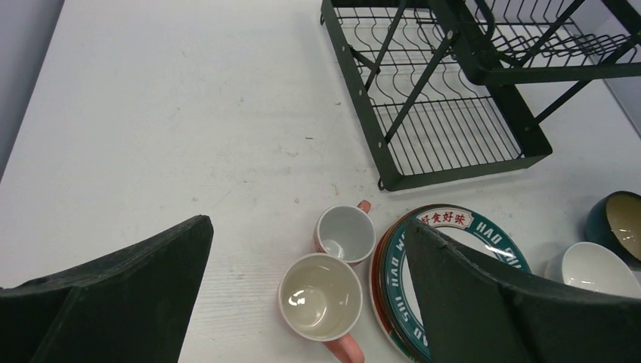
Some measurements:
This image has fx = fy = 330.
- What's the depth to the spot at (357, 218), in metres?
- Looks like 0.382 meters.
- Which is nearer to the camera, would you say: the spot at (523, 240) or the spot at (262, 251)?
- The closer one is the spot at (262, 251).
- How much is the distance from the spot at (589, 280) to the spot at (147, 260), in metres?
- Around 0.581 meters.
- distance from the spot at (262, 251) to the spot at (449, 252), in metres?
- Just about 0.349 meters.
- Give the depth of the spot at (449, 252) relative to the camera. Measure in metres.
- Looks like 0.098 meters.
